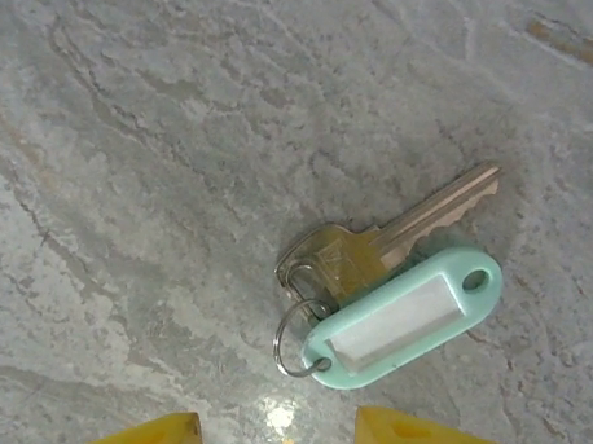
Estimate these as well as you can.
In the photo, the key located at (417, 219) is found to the right of the gripper.
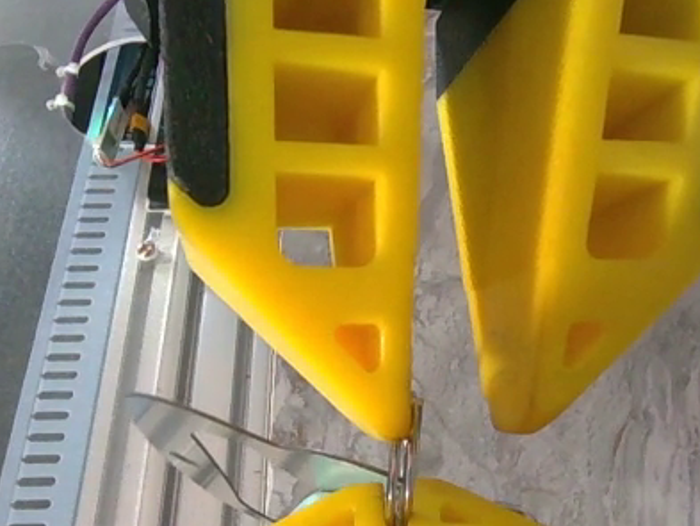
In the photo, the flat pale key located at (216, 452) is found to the left of the gripper.
